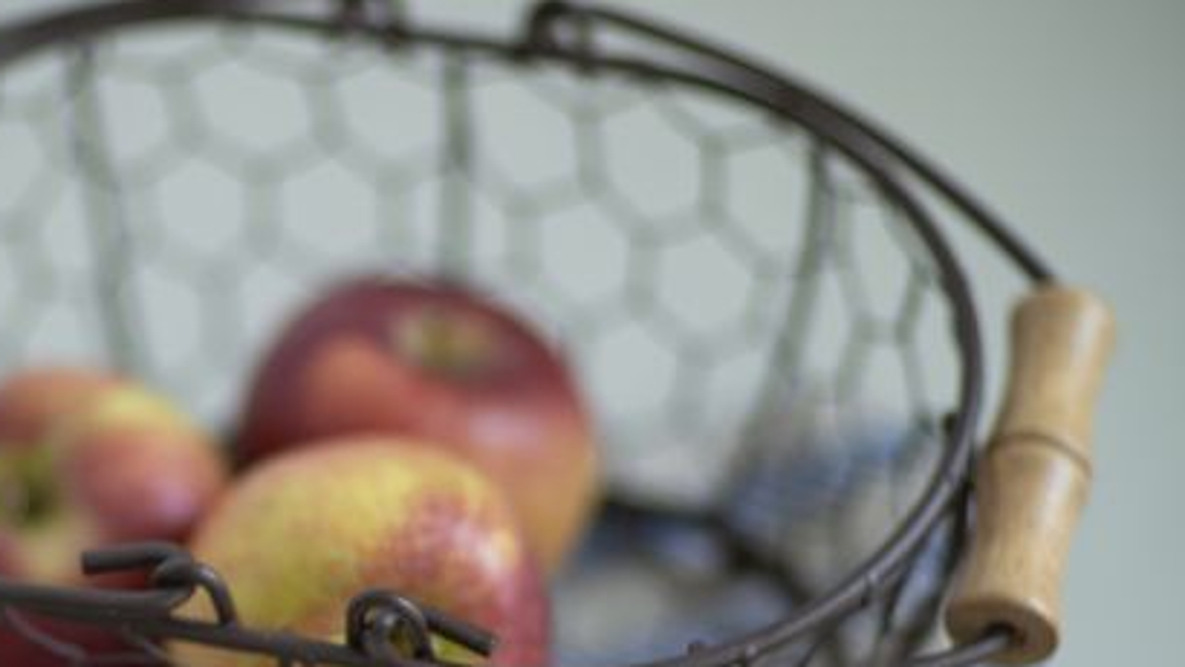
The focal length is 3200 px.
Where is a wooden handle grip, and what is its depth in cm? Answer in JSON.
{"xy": [1033, 474], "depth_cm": 53.8}
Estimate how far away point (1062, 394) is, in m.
0.55
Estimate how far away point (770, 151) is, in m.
0.75
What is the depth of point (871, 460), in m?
0.67
